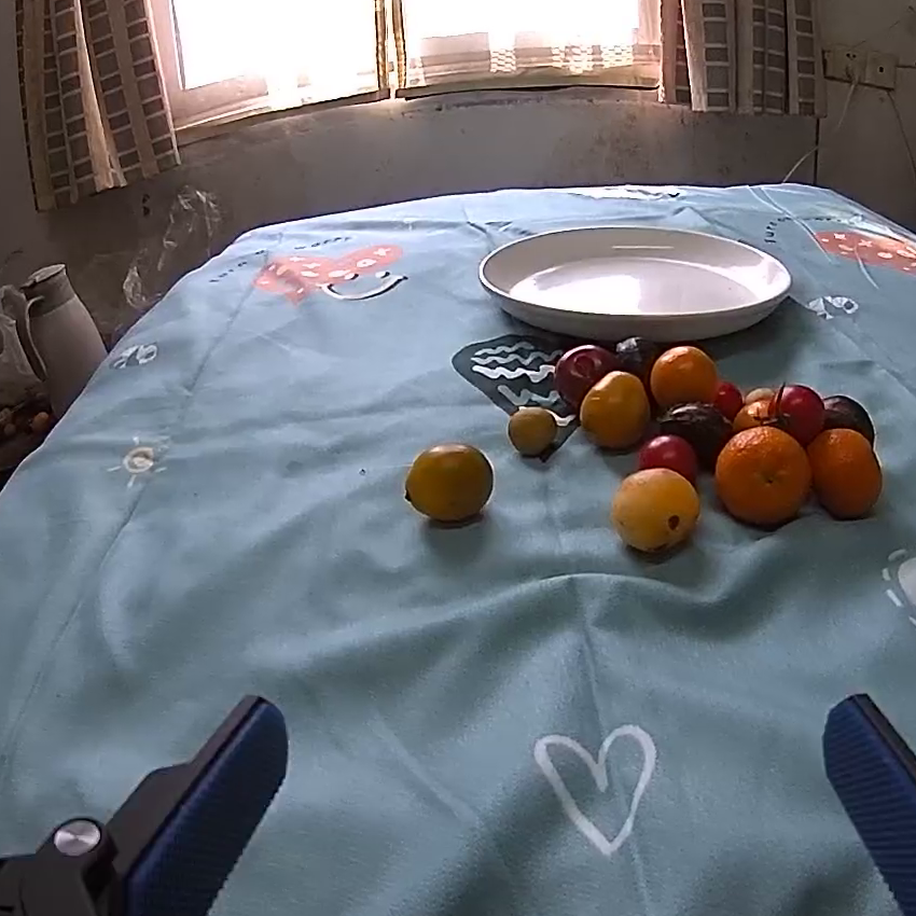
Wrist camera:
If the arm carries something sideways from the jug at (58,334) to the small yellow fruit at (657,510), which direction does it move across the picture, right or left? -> right
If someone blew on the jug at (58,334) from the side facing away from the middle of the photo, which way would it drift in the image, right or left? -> right
